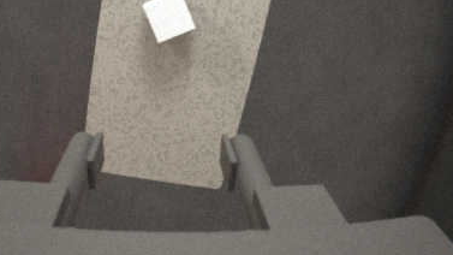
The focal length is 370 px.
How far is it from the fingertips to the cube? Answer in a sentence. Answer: The fingertips are 28.8 cm from the cube.
